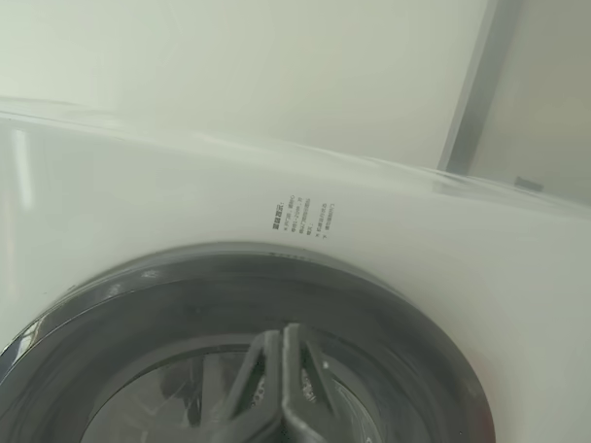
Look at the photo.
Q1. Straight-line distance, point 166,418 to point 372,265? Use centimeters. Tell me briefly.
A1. Estimated: 25.2 centimetres.

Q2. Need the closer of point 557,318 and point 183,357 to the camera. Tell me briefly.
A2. The closer one is point 183,357.

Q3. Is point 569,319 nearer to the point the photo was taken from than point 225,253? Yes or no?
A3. no

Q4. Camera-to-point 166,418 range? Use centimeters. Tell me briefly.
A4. It's roughly 44.5 centimetres from the lens.

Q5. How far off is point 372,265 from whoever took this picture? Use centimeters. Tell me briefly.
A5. Depth: 39.3 centimetres.

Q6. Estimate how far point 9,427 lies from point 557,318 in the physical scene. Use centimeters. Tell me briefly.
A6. approx 49.1 centimetres

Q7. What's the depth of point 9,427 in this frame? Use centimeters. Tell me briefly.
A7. About 35.5 centimetres from the camera.

